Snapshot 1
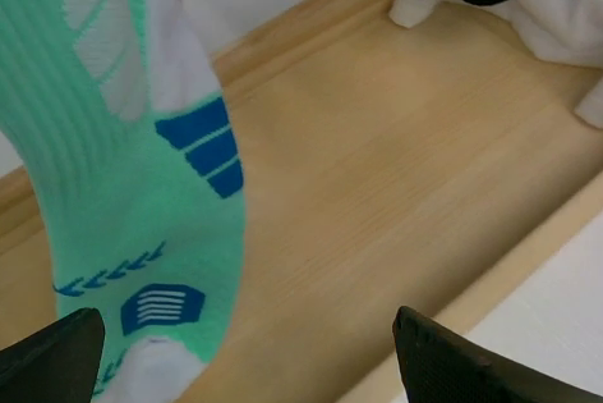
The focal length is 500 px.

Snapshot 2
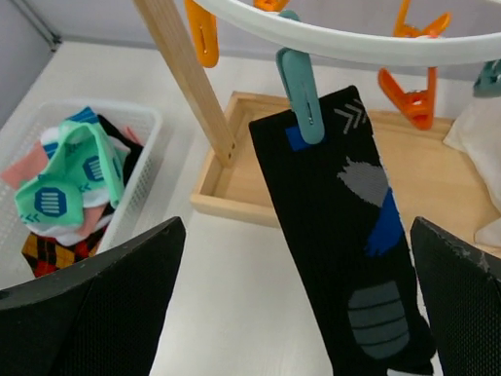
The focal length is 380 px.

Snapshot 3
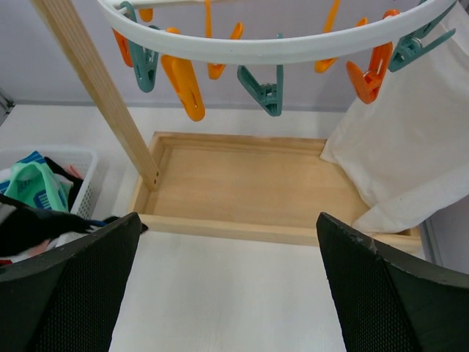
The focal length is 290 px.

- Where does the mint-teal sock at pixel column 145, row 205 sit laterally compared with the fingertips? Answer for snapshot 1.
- left 3.4 centimetres
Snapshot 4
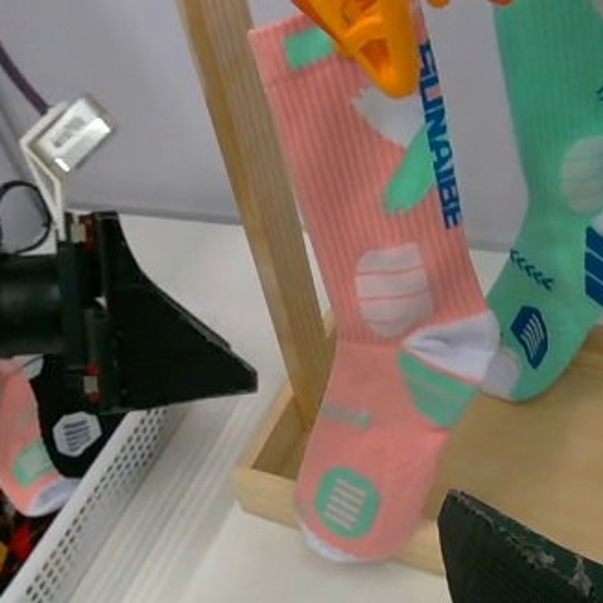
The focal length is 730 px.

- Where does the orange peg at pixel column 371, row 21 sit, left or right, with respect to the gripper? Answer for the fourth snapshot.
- right
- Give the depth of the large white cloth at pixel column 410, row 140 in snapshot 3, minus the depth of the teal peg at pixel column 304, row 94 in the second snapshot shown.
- 23.6 centimetres
